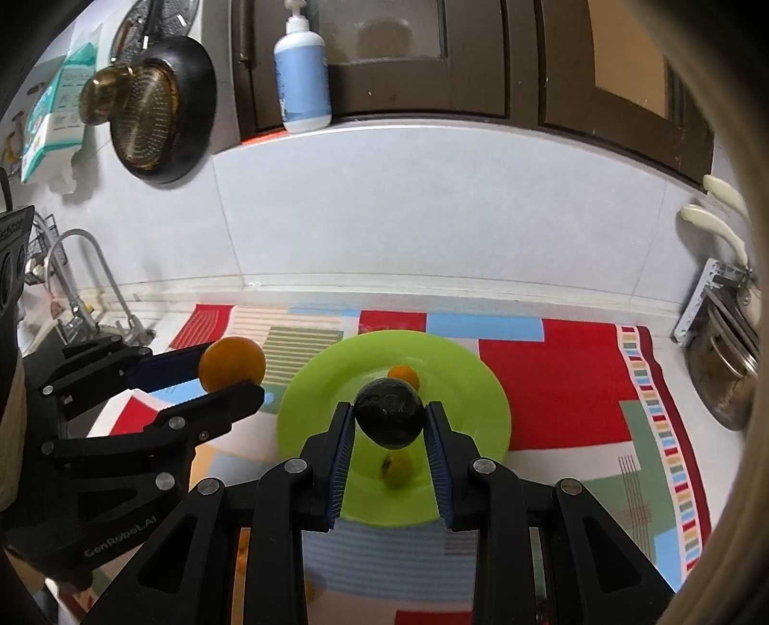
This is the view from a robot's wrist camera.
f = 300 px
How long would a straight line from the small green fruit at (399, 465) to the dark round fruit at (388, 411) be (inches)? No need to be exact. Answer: 5 inches
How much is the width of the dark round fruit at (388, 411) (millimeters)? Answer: 28 millimeters
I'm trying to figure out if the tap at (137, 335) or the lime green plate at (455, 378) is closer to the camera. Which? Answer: the lime green plate
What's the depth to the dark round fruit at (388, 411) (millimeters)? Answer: 106 millimeters
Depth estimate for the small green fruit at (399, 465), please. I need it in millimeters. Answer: 211 millimeters
